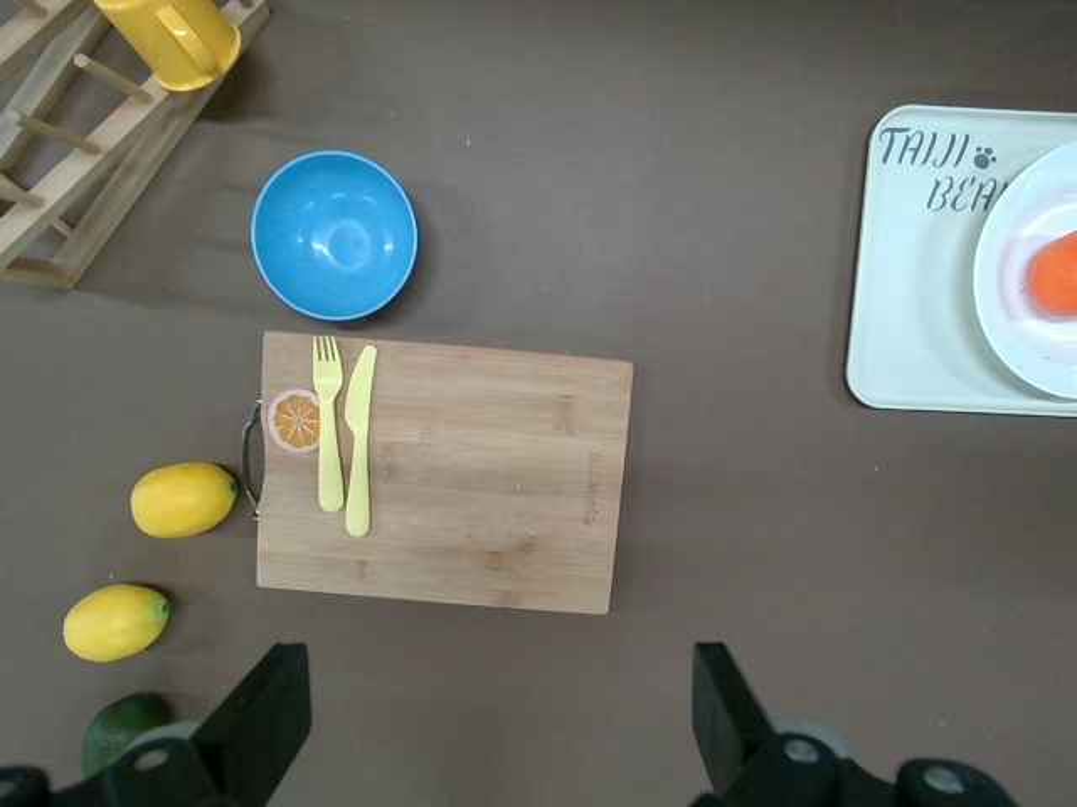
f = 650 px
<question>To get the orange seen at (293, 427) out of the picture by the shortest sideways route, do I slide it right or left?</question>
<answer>left</answer>
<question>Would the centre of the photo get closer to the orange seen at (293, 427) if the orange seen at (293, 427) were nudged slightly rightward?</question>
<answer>yes</answer>
